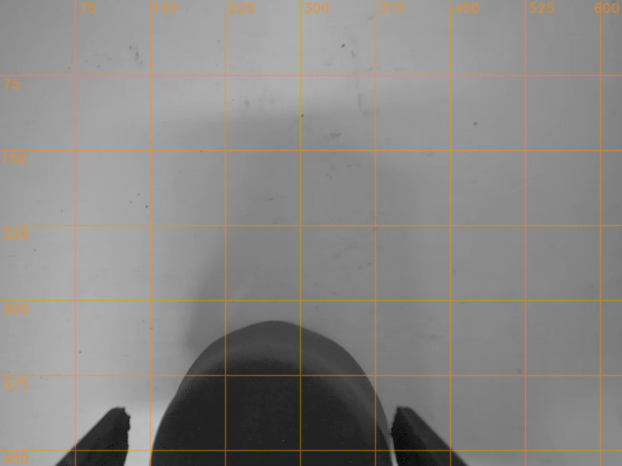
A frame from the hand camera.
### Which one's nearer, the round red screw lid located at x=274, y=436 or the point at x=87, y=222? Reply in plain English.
The round red screw lid located at x=274, y=436 is closer to the camera.

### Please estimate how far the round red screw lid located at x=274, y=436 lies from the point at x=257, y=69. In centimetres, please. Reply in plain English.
11.7 cm

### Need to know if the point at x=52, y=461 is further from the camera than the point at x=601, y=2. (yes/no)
no

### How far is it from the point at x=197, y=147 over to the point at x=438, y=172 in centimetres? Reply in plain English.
Approximately 8.7 cm.

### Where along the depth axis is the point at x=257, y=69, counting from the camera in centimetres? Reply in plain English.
Somewhere near 12.9 cm.

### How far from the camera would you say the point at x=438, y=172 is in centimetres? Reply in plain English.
Somewhere near 12.6 cm.

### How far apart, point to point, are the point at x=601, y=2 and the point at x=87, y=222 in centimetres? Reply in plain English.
I'd say 19.9 cm.

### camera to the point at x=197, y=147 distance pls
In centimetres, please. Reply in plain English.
About 12.5 cm from the camera.

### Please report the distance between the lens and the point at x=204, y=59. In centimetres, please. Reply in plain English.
That's 12.9 cm.

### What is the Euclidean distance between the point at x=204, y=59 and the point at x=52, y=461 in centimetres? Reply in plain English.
I get 15.2 cm.

